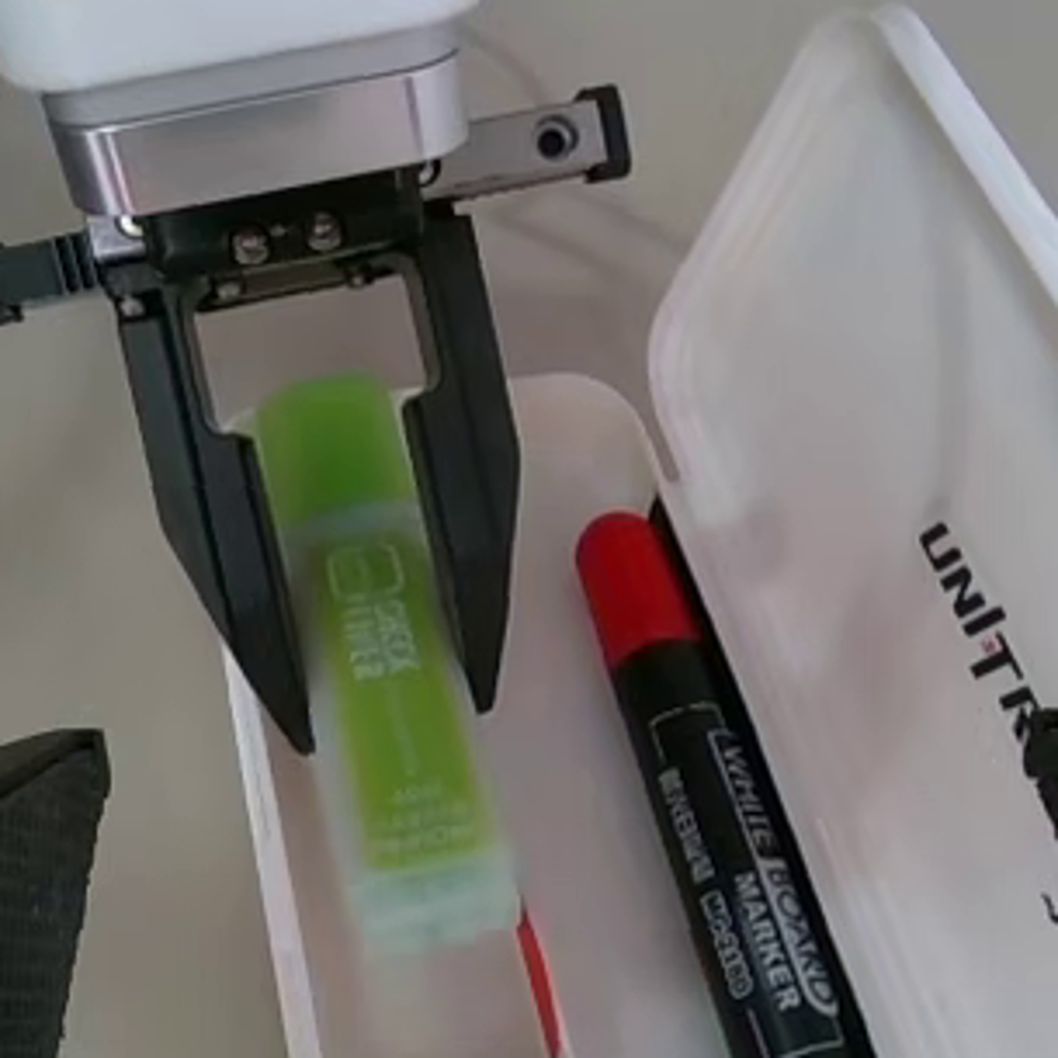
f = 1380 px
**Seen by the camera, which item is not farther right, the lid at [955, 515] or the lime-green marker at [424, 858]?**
the lime-green marker

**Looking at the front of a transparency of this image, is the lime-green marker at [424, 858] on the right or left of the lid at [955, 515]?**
left

